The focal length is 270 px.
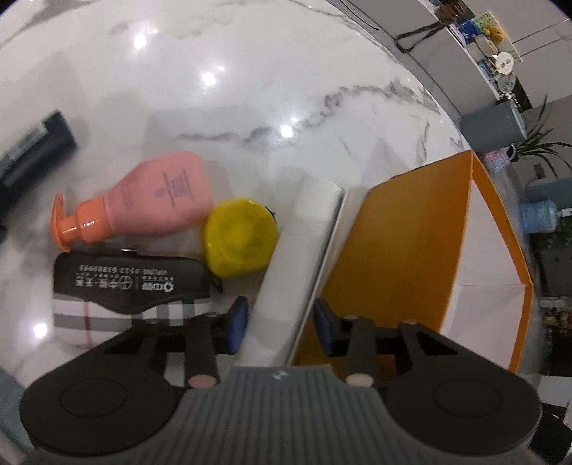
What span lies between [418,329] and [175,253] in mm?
150

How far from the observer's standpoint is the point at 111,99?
0.513 feet

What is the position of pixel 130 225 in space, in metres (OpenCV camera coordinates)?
(-0.083, -0.009, 0.130)

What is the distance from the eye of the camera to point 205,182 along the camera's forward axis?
0.144m

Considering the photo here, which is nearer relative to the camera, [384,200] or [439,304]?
[439,304]

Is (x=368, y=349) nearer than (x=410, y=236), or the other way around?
(x=368, y=349)

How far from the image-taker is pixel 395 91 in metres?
0.305

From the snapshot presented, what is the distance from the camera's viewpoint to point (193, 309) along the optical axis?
152mm

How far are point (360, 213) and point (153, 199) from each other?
0.176 meters

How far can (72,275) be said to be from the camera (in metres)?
0.122

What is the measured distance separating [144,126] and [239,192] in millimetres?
91

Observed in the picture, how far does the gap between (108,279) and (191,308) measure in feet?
0.176

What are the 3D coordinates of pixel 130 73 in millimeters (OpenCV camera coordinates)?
(-127, -139, 164)

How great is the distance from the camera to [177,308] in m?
0.147

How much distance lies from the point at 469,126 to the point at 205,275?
5.485 feet

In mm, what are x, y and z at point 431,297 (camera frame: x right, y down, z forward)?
(76, 29, 120)

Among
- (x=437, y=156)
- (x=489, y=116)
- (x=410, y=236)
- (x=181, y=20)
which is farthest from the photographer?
(x=489, y=116)

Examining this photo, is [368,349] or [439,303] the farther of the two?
[439,303]

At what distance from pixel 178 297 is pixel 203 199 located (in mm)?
59

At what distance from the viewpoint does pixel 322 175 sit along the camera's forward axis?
230 mm

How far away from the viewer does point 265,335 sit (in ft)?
0.410

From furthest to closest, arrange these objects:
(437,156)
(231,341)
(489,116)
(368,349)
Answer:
(489,116)
(437,156)
(231,341)
(368,349)

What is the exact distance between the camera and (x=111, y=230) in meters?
0.127
